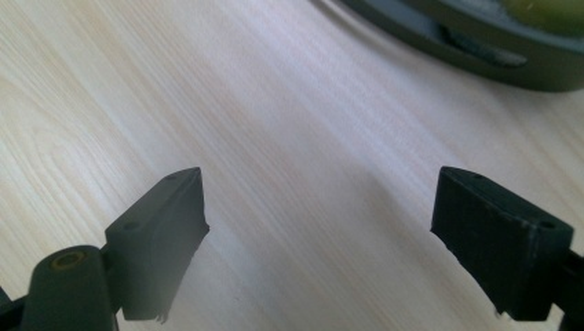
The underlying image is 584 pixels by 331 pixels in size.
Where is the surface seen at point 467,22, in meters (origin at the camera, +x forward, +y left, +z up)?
(0.112, -0.067, 0.054)

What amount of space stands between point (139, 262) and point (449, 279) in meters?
0.138

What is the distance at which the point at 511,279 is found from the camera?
6.7cm

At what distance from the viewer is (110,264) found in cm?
6.6

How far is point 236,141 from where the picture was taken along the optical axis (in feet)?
0.495

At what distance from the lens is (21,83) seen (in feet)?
0.533

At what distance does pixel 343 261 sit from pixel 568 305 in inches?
3.68

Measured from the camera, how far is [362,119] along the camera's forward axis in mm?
144

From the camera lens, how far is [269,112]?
0.487ft

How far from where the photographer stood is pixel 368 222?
0.146 meters

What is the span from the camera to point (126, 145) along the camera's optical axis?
0.157 metres

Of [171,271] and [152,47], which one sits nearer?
[171,271]

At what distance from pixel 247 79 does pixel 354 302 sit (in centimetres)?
12.3

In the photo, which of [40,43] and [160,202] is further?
[40,43]

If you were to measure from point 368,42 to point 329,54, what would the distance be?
19 millimetres

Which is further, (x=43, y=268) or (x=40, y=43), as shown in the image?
(x=40, y=43)

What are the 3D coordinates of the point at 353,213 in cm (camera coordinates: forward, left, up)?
(14.6, -3.1, -2.3)
